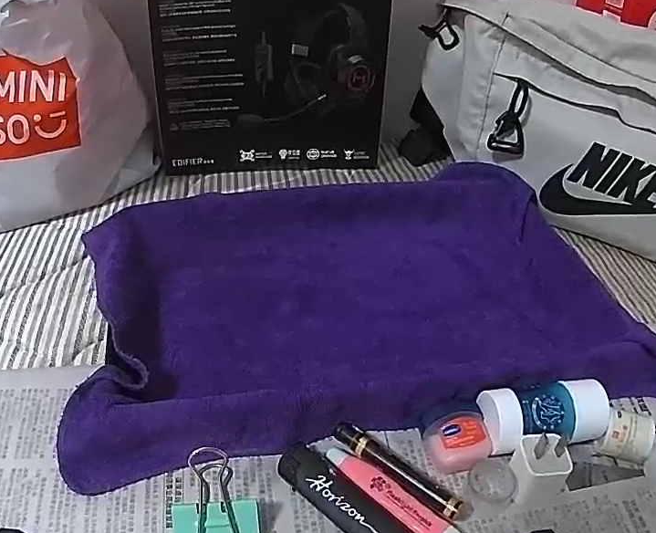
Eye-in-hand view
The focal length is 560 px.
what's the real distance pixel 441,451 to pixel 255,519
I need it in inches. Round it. Around 4 in, point to point.
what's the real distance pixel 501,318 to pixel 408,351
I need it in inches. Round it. Around 3 in, point to point.
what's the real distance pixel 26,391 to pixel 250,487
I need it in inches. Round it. Around 6 in, point to point.
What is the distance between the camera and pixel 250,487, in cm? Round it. Estimated at 27 cm.
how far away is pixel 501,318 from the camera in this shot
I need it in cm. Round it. 38 cm.
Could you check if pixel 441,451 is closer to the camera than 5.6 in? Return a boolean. False
